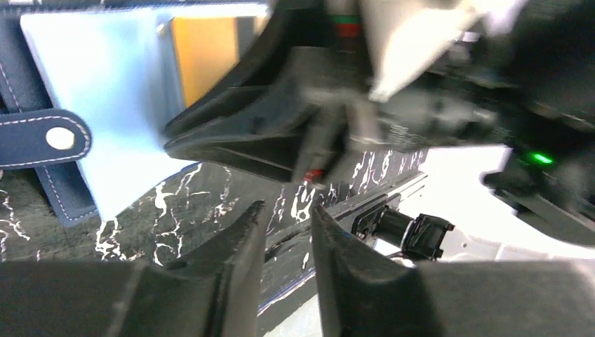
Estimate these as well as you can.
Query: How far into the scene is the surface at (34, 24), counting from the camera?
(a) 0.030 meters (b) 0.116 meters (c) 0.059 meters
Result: b
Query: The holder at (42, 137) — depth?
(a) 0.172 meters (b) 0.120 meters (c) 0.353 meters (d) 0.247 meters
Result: b
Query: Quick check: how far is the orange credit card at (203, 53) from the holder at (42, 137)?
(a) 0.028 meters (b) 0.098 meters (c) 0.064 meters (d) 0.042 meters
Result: b
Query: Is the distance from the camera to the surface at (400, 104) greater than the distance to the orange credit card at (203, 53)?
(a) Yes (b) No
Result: b
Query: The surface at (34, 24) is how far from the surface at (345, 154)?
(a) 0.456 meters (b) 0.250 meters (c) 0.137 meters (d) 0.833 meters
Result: c
